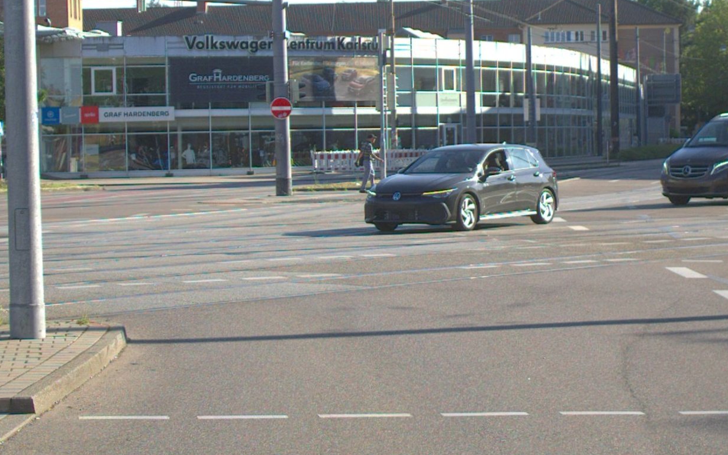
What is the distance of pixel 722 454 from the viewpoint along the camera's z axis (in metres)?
10.3

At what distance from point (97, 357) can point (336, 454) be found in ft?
12.4

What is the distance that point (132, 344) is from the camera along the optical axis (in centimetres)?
1502

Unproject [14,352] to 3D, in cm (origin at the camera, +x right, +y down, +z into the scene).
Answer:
(-242, 86, 1406)

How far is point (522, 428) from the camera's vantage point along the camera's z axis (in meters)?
11.4

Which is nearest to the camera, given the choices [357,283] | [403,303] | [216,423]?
[216,423]

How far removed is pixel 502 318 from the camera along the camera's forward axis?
59.4 feet

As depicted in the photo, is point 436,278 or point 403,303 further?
point 436,278

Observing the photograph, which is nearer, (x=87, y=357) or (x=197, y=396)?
(x=197, y=396)

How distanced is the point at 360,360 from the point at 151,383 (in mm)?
2150

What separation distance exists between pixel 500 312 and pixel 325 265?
6.69m

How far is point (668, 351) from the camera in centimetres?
1562

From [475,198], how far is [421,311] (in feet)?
49.8

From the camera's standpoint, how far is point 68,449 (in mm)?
10496

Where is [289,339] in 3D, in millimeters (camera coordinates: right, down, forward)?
(-603, 892, 16297)

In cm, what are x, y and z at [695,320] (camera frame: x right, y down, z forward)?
(296, 82, 1816)

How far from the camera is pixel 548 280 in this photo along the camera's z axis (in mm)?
21935

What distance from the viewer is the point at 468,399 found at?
41.2 ft

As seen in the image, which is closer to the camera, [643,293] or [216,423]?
[216,423]

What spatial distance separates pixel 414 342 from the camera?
16.1 m

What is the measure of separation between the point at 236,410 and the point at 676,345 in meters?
5.14

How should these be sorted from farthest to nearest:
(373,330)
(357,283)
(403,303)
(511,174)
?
(511,174) → (357,283) → (403,303) → (373,330)

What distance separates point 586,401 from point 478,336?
4.12m
